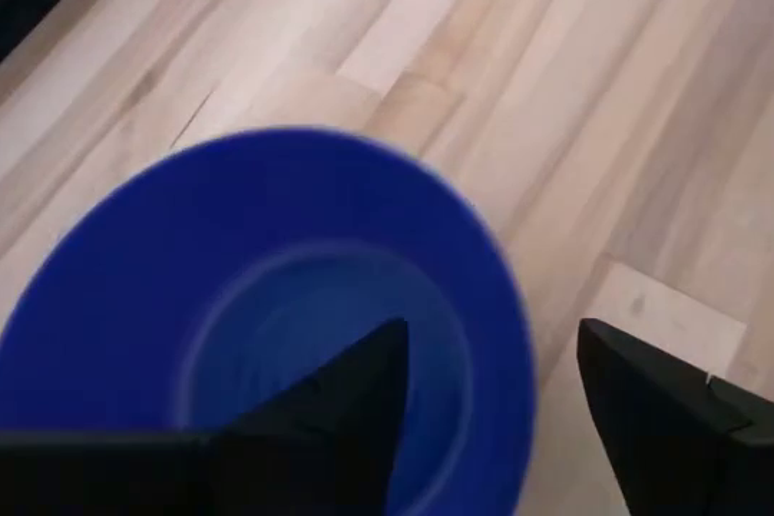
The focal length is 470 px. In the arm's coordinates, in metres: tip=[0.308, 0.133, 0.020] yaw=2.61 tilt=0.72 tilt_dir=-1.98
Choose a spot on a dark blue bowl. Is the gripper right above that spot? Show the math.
Dark blue bowl: at (265, 303)
Where the gripper would land: (499, 364)
Error right in the picture ≈ -0.066 m
Error up in the picture ≈ 0.016 m
Picture right, in the arm's axes = (cos(yaw), sin(yaw)) = (cos(2.61), sin(2.61)) = (-0.862, 0.507)
Picture up, in the arm's axes = (-sin(yaw), cos(yaw)) = (-0.507, -0.862)
Move = error right · picture right + error up · picture up = -0.066 · (-0.862, 0.507) + 0.016 · (-0.507, -0.862) = (0.049, -0.047) m
Target = tip + move = (0.308, 0.133) + (0.049, -0.047) = (0.357, 0.086) m
Distance to move = √(0.049² + (-0.047)²) = 0.068 m
Lined up (within 0.02 m)? 0.068 ≥ 0.02, so no
